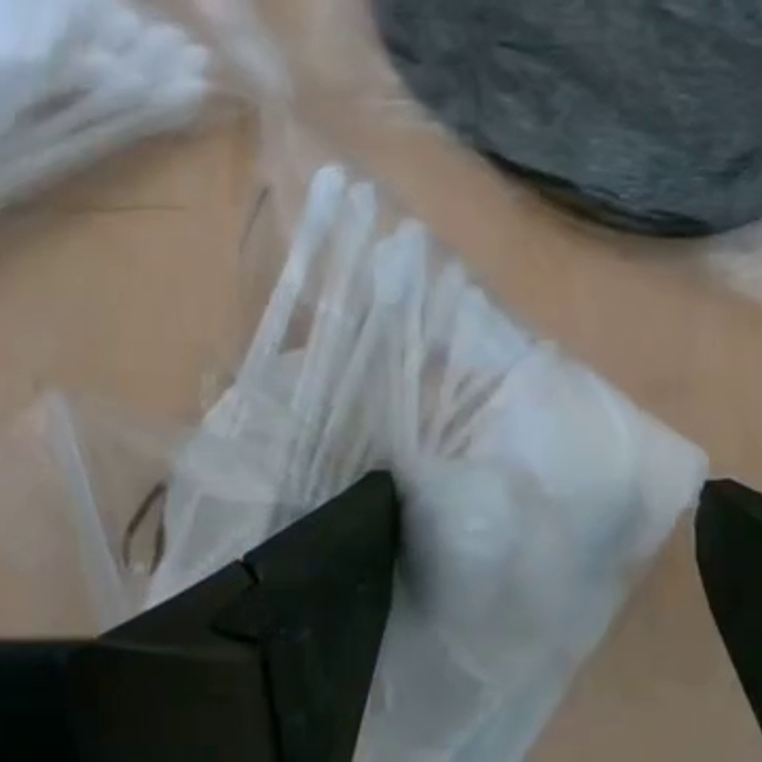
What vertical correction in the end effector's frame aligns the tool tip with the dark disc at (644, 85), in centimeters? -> You'd move 6.3 centimeters up.
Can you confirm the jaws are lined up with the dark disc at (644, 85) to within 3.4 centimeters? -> no
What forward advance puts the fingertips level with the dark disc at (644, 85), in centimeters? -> Around 3.6 centimeters forward.
